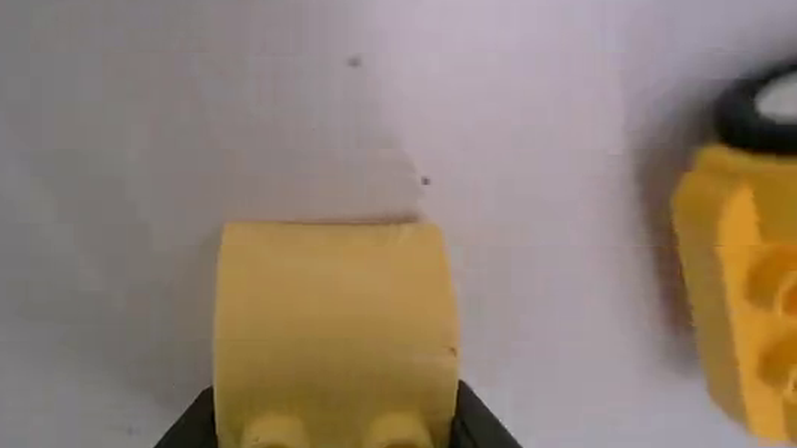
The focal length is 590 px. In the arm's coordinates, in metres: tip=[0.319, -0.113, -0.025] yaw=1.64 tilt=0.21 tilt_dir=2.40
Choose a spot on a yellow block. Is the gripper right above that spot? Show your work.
Yellow block: pixel (334, 317)
Going straight down, the gripper lands at: (334, 415)
Offset right in the image ≈ -0.002 m
Offset up in the image ≈ 0.025 m
Image right, in the arm's axes = (cos(yaw), sin(yaw)) = (cos(1.64), sin(1.64)) = (-0.069, 0.998)
Image up, in the arm's axes = (-sin(yaw), cos(yaw)) = (-0.998, -0.069)
Move = offset right × image right + offset up × image up = -0.002 × (-0.069, 0.998) + 0.025 × (-0.998, -0.069) = (-0.025, -0.004) m
Target = tip + move = (0.319, -0.113) + (-0.025, -0.004) = (0.294, -0.117) m
Length of the move = √((-0.025)² + (-0.004)²) = 0.025 m
Lined up (within 0.02 m)? 0.025 ≥ 0.02, so no
